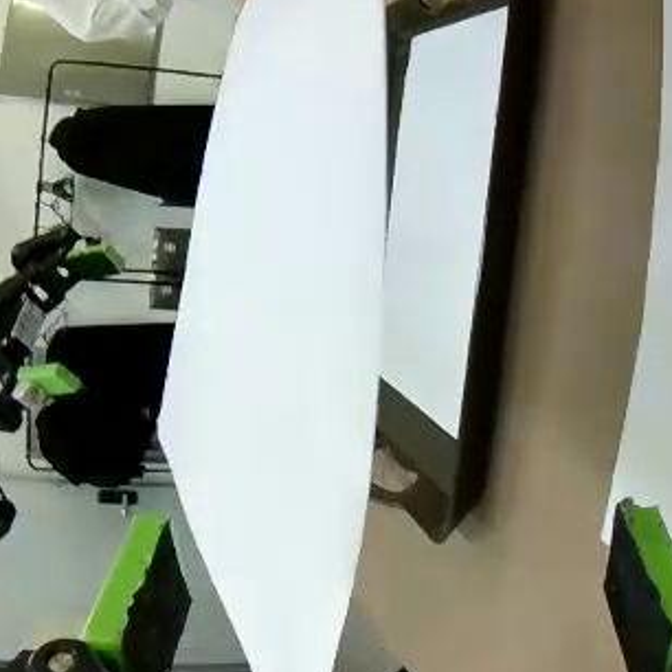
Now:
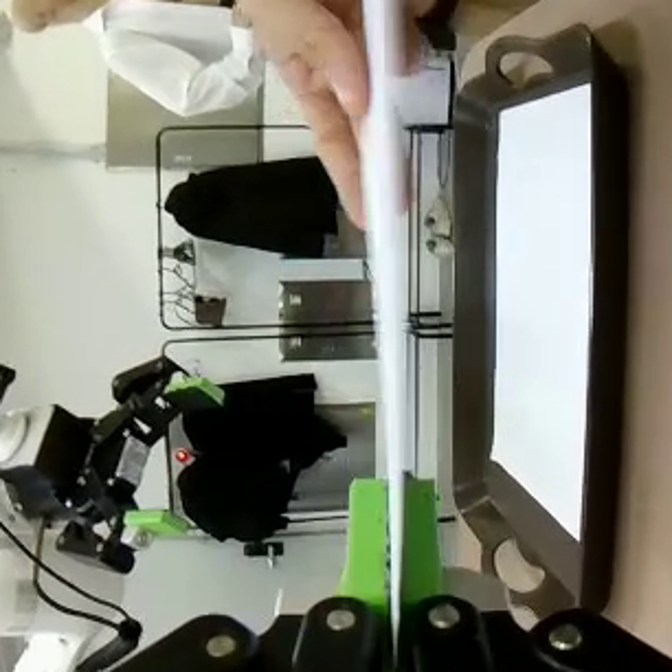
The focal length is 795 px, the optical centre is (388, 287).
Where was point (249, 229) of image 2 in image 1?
[131, 170]
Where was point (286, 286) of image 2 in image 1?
[161, 233]
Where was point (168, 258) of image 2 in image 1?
[46, 192]
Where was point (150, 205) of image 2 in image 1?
[34, 138]
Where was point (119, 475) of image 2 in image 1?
[14, 335]
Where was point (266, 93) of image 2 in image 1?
[164, 34]
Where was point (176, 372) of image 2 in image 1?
[78, 242]
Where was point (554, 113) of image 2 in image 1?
[466, 38]
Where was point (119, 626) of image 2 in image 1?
out of view
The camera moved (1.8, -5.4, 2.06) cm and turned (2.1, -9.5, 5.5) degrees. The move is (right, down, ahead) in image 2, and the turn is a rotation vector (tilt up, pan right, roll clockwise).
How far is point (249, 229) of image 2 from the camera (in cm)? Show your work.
Match in image 1: (131, 170)
Lens distortion: too large to triangulate
Depth by eye: about 385.4 cm
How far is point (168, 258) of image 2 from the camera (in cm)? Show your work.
Match in image 1: (46, 192)
Lens distortion: too large to triangulate
Depth by eye: about 413.8 cm
